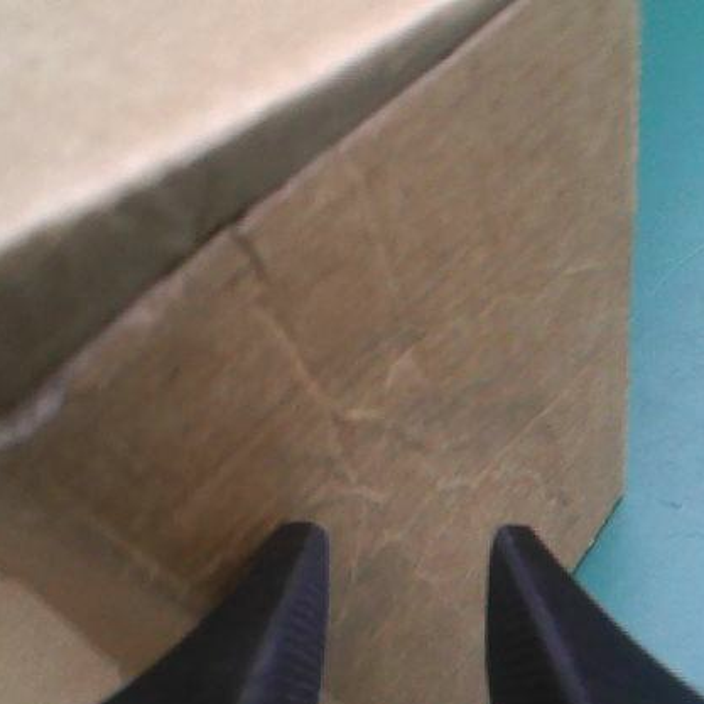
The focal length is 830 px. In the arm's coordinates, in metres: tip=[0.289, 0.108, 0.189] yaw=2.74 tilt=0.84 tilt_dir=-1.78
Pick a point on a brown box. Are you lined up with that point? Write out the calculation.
Brown box: at (385, 358)
Going straight down, the gripper lands at: (468, 653)
Error right in the picture ≈ 0.000 m
Error up in the picture ≈ 0.029 m
Picture right, in the arm's axes = (cos(yaw), sin(yaw)) = (cos(2.74), sin(2.74)) = (-0.920, 0.391)
Picture up, in the arm's axes = (-sin(yaw), cos(yaw)) = (-0.391, -0.920)
Move = error right × picture right + error up × picture up = 0.000 × (-0.920, 0.391) + 0.029 × (-0.391, -0.920) = (-0.011, -0.027) m
New position = tip + move = (0.289, 0.108) + (-0.011, -0.027) = (0.278, 0.081) m
Distance to move = √((-0.011)² + (-0.027)²) = 0.029 m
Lined up (within 0.02 m)? 0.029 ≥ 0.02, so no
